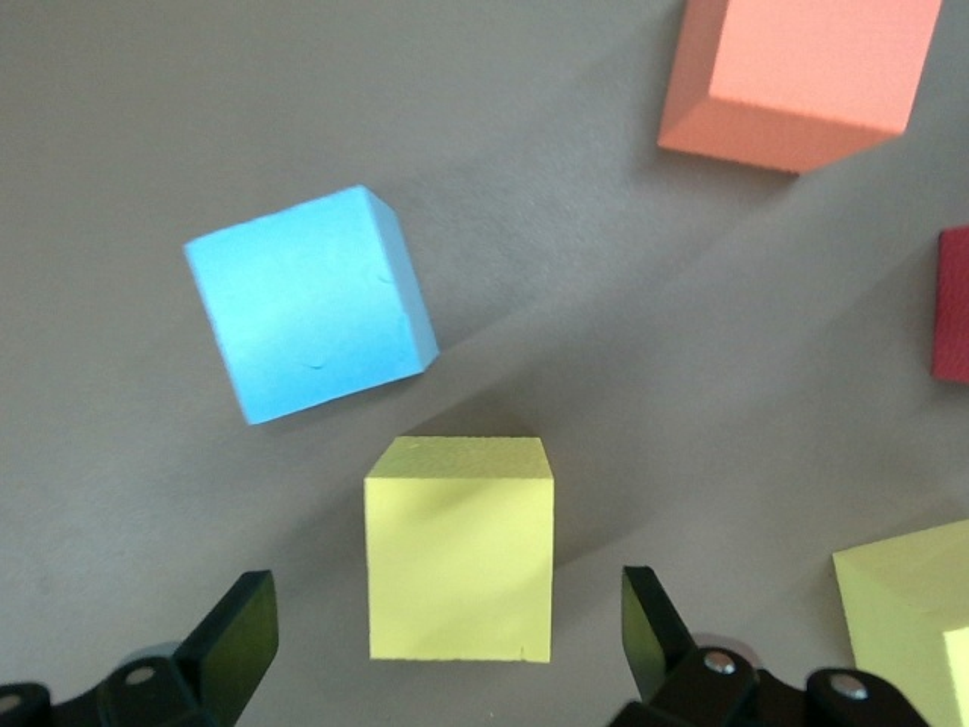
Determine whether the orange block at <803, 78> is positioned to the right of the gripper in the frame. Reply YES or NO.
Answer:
YES
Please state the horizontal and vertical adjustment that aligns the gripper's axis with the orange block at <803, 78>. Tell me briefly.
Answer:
Move the gripper 10.3 centimetres right and 14.2 centimetres up.
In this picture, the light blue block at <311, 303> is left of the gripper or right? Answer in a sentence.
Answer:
Relative to the end effector, the light blue block at <311, 303> falls on the left.
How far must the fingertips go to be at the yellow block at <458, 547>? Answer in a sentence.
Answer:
The distance from the fingertips to the yellow block at <458, 547> is 2.5 centimetres.
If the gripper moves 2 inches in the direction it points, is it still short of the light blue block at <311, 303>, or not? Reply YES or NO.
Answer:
NO
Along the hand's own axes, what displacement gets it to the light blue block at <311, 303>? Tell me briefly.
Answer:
You'd move 4.4 centimetres left, 7.6 centimetres up and 2.9 centimetres forward.
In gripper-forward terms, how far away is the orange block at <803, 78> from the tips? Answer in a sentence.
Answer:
For the fingertips to be even with the orange block at <803, 78>, the arm must advance 2.1 centimetres.
